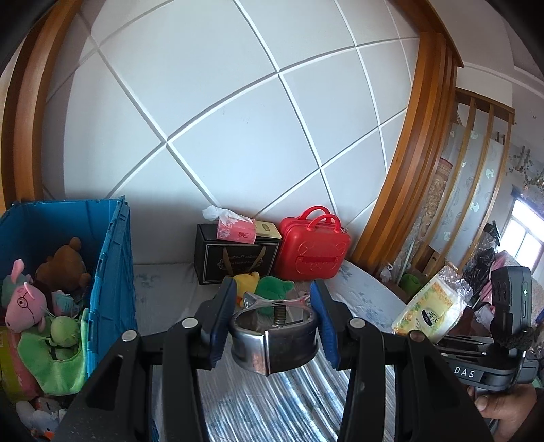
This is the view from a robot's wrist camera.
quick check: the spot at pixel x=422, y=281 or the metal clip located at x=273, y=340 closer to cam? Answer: metal clip located at x=273, y=340
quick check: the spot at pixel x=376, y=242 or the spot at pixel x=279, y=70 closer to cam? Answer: spot at pixel x=279, y=70
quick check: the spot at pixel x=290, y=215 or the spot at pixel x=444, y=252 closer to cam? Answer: spot at pixel x=290, y=215
